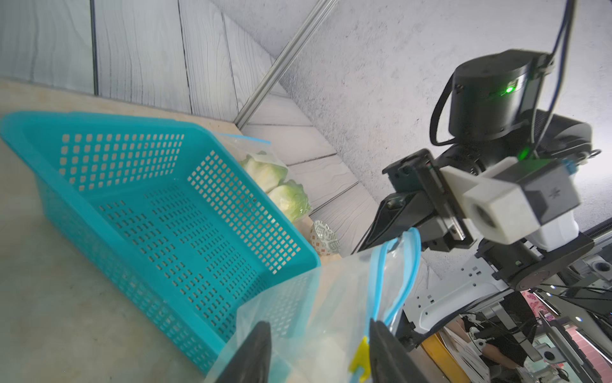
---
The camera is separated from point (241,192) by 40.1 centimetres.
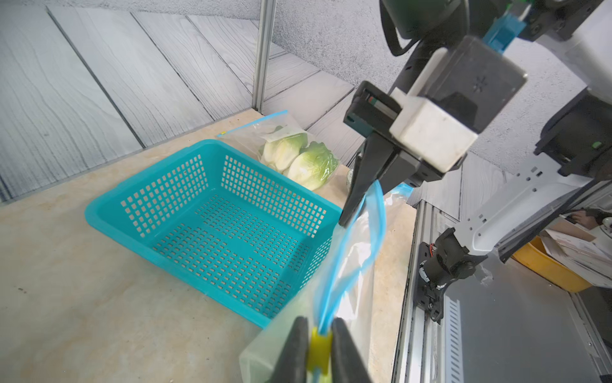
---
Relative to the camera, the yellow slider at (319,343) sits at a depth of 8.3 centimetres.
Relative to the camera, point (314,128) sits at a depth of 78.9 centimetres.
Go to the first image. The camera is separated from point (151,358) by 23.6 centimetres.
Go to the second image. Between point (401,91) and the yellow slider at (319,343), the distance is 17.2 centimetres.
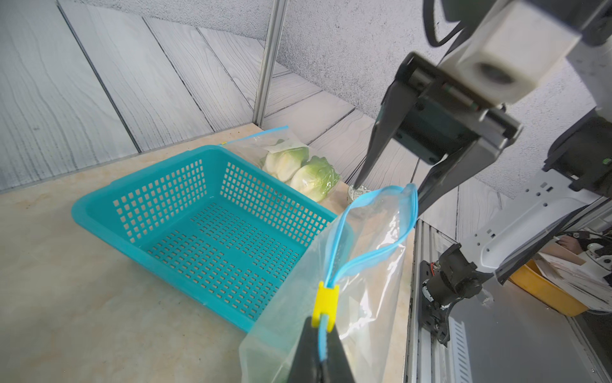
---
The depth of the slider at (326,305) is 8.6 centimetres.
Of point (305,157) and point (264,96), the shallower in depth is point (305,157).
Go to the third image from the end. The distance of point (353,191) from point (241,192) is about 46.6 centimetres.
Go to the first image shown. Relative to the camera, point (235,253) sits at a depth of 40.0 centimetres.
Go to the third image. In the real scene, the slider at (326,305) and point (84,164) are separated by 56.4 centimetres, point to point.
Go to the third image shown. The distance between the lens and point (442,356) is 41.8 centimetres.
